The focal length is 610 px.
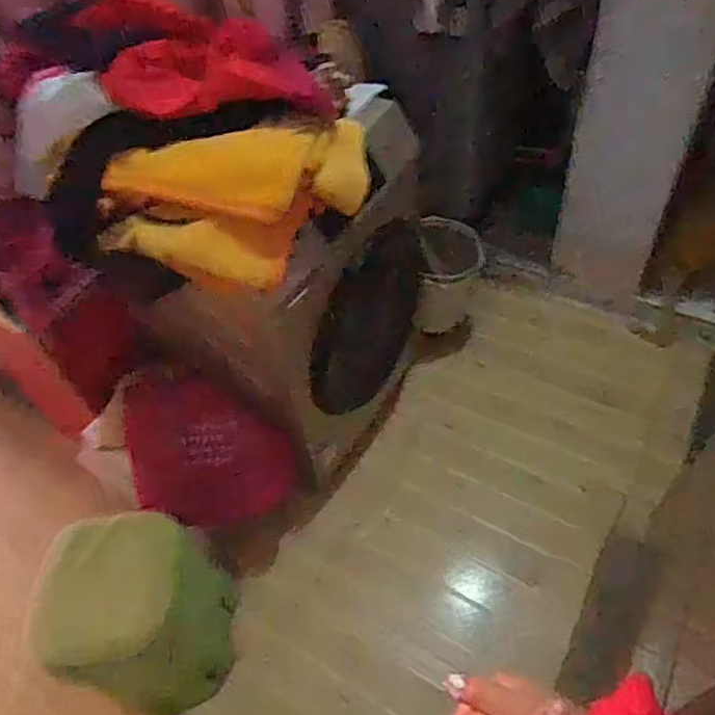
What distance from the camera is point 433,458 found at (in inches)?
63.55

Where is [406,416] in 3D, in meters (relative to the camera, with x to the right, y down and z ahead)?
(0.132, 0.159, 1.649)

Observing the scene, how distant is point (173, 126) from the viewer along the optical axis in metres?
1.100

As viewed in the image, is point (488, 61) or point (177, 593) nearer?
point (177, 593)

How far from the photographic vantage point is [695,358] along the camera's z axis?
1628mm

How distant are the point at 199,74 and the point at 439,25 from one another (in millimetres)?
766

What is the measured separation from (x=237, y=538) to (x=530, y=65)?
1359 millimetres

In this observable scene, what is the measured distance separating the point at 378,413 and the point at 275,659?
2.120 ft

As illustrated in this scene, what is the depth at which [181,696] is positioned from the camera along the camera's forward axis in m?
1.358

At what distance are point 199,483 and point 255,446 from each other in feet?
0.517

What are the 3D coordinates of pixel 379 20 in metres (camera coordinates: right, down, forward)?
(0.057, -0.868, 1.568)

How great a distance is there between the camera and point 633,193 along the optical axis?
5.113ft

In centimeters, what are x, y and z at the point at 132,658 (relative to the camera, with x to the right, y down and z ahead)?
(-49.9, 66.7, 134.0)

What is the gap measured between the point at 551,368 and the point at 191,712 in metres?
1.277

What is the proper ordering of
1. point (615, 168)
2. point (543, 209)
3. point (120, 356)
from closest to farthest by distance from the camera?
point (120, 356) < point (615, 168) < point (543, 209)

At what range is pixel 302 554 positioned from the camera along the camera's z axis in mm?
1509

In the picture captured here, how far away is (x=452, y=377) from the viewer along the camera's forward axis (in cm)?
169.4

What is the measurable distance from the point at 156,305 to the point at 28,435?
35.62 inches

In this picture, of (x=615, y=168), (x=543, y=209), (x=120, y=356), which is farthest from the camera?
(x=543, y=209)

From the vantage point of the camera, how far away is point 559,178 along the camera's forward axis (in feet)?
5.387

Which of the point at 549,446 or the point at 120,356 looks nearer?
the point at 120,356

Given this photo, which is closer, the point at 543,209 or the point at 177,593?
the point at 177,593

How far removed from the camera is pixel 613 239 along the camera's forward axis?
1.646 meters
